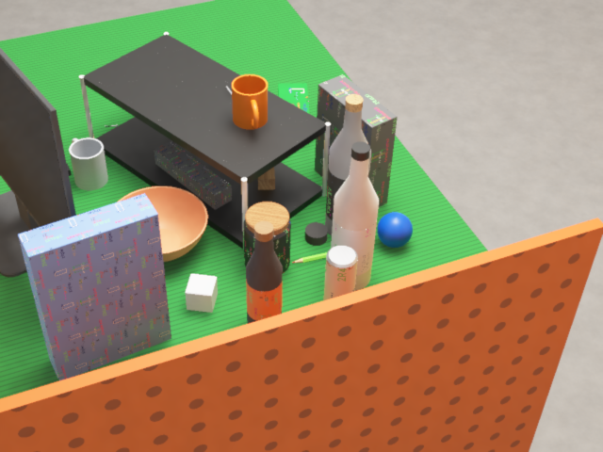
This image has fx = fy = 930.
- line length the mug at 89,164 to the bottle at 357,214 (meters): 0.58
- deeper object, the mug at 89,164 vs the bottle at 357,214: mug
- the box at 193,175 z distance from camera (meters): 1.83
